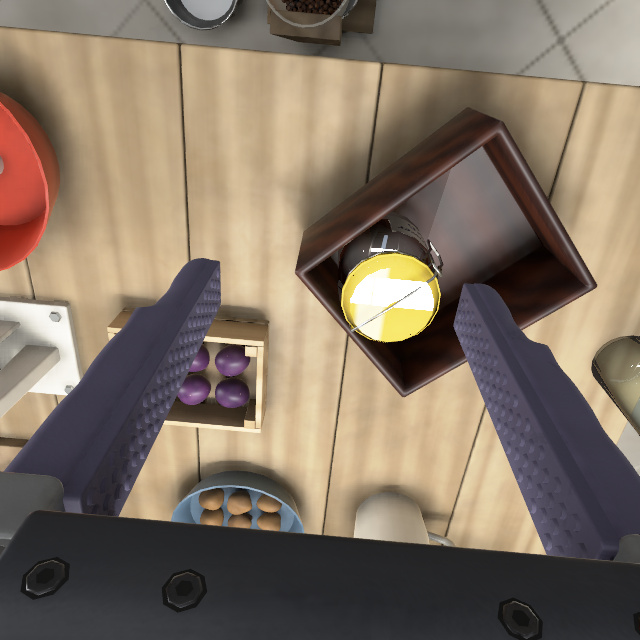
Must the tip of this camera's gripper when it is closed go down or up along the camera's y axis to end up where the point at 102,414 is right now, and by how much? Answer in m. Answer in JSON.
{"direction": "down", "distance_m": 0.027}

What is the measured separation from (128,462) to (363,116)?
1.435ft

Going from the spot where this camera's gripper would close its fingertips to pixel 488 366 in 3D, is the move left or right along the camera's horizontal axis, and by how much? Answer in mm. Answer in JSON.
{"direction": "right", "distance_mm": 39}

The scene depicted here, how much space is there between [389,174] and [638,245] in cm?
27.9

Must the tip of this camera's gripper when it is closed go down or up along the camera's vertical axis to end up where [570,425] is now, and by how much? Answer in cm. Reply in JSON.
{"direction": "down", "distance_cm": 3.1}

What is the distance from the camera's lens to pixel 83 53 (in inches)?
17.62

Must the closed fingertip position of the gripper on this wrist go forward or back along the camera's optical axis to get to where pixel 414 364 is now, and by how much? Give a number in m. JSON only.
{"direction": "forward", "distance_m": 0.333}

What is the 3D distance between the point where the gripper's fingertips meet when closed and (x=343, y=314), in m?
0.28

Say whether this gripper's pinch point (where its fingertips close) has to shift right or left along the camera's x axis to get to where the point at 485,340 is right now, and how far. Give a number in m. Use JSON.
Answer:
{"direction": "right", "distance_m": 0.039}

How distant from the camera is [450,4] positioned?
1.09 meters

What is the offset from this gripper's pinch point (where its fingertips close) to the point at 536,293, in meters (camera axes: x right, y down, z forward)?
(0.195, -0.016, 0.289)

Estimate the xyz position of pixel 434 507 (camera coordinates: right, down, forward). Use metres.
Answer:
(0.165, 0.271, 0.708)

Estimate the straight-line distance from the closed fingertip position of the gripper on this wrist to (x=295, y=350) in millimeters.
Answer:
427

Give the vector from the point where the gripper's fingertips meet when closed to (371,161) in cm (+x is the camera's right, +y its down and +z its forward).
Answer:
(4.4, -14.7, 31.6)

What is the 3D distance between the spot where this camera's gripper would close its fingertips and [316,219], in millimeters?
358

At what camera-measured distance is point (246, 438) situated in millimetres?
660

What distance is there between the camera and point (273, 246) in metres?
0.53

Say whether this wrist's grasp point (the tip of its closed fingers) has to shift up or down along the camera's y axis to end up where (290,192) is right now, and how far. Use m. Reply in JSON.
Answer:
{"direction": "up", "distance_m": 0.121}

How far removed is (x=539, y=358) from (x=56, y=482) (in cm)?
10.8

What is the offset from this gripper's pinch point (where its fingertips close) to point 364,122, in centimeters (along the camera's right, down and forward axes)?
(3.6, -17.9, 29.8)
